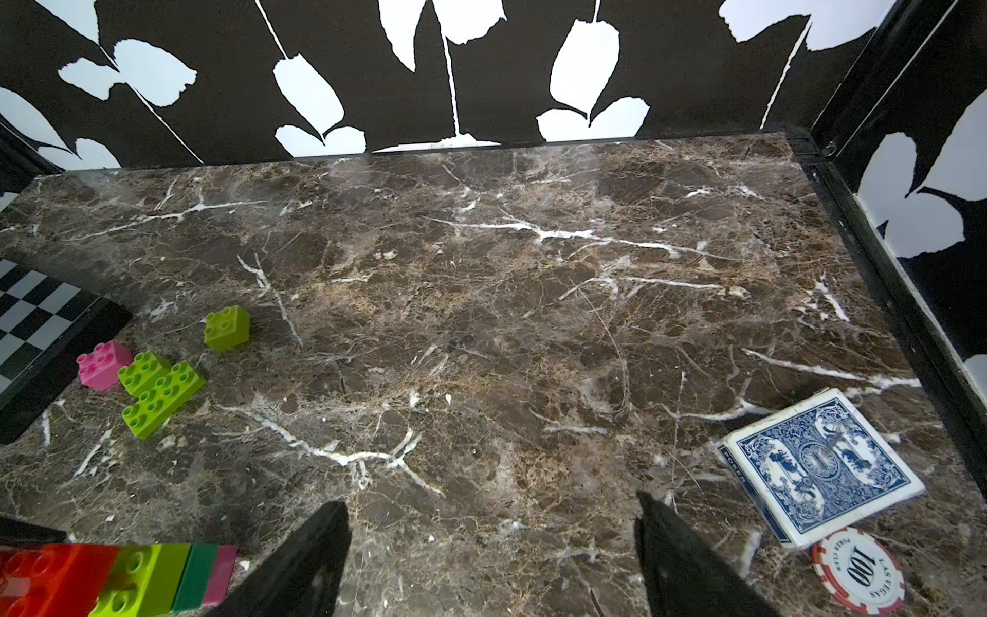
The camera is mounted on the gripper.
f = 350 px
Tapping the blue-backed card pack on its left side as the camera sees it: will that move the blue-backed card pack away from the pink brick at pixel (105, 364)?
=> yes
Drawing a vertical divider line midway between the poker chip at pixel (857, 575) and the pink brick at pixel (105, 364), which side of it is the poker chip at pixel (857, 575) on, right or left?
=> right
Seen from the camera, is the motion left or right when the hand shifts sideways from where the small lime brick at pixel (227, 327) is to where the poker chip at pixel (857, 575) is?
=> right
To approach the blue-backed card pack from the side away from the small lime brick at pixel (227, 327), do I come in from the right or left, in the camera view?
=> right
If the image were displayed upside down on a monitor, which of the poker chip at pixel (857, 575) or the blue-backed card pack would a viewer see further up the screen?
=> the poker chip
